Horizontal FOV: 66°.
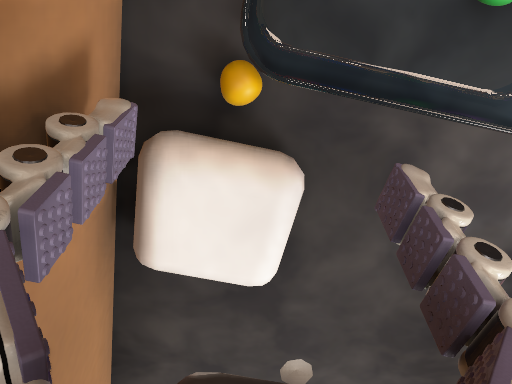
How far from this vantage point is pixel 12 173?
0.308 ft

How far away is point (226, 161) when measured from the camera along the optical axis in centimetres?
19.4

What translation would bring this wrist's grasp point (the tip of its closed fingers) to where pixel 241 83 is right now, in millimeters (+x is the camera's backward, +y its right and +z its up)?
(-33, -10, 41)

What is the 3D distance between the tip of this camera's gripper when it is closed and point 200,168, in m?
0.05

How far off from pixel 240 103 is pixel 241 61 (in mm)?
20

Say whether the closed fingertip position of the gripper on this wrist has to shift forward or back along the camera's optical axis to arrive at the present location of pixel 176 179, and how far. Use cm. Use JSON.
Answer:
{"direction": "forward", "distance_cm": 4.4}

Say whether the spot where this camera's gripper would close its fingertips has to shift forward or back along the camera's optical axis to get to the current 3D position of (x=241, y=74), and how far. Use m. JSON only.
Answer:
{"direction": "forward", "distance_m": 0.033}

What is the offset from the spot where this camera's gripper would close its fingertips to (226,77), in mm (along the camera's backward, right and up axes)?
(-36, -17, 45)

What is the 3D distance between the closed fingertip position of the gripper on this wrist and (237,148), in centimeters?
5.4

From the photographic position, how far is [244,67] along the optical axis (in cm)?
18.4

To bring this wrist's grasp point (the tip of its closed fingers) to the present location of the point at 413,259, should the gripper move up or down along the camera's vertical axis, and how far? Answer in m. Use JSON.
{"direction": "down", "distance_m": 0.031}

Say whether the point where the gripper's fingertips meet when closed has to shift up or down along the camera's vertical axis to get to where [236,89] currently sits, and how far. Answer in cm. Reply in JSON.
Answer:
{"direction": "up", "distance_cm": 3.9}

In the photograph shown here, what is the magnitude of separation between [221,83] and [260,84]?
0.062 ft

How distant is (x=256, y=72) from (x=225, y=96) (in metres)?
0.02

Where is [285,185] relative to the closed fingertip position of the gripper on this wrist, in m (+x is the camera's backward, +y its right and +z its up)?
(-0.048, 0.012, -0.006)

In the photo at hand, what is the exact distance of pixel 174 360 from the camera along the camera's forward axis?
0.33 m

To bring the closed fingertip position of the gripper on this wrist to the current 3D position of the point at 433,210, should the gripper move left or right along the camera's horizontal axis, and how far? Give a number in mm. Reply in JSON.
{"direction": "right", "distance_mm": 55}

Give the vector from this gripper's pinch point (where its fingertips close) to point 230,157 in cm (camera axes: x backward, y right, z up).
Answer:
(-4.6, -1.6, 0.8)

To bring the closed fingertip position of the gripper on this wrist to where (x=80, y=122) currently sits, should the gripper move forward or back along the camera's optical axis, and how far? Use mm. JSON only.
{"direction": "back", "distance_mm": 30}

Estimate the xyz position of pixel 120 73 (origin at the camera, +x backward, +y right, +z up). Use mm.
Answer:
(-201, -70, 61)
